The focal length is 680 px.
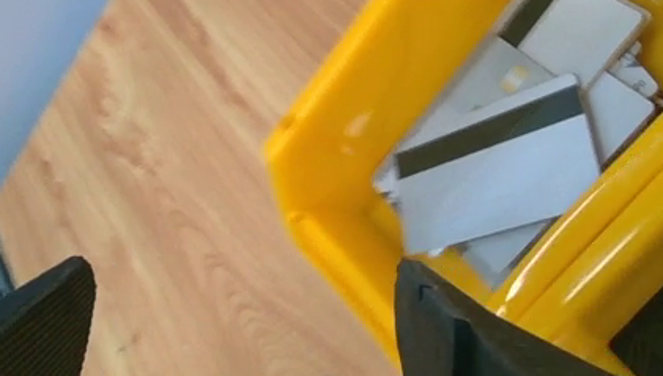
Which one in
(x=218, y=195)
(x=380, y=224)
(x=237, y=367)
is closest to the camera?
(x=380, y=224)

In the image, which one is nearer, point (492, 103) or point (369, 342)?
point (492, 103)

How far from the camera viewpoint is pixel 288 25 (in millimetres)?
387

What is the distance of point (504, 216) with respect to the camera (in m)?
0.276

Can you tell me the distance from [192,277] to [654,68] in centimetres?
26.5

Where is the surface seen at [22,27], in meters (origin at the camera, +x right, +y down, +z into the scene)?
(-0.239, -0.124, 0.503)

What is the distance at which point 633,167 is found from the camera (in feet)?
0.645

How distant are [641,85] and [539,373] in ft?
0.667

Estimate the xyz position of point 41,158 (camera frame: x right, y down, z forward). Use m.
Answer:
(-0.232, -0.024, 0.521)

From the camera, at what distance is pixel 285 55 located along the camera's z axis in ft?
1.263

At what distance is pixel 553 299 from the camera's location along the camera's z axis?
0.668 feet

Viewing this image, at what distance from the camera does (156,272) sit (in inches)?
16.63

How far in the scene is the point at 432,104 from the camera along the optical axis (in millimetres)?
309

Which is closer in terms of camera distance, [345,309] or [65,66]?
[345,309]

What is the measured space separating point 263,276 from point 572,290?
202 millimetres

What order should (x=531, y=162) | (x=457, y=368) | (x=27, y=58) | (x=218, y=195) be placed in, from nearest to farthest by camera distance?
(x=457, y=368)
(x=531, y=162)
(x=218, y=195)
(x=27, y=58)

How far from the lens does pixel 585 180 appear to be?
0.258 metres

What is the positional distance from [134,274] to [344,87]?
0.233m

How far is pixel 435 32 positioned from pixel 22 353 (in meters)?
0.217

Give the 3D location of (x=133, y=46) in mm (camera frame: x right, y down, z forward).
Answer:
(-141, -101, 470)

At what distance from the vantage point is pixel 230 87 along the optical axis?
0.408 meters

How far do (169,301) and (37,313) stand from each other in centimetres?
31.2

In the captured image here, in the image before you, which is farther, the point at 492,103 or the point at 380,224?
the point at 380,224
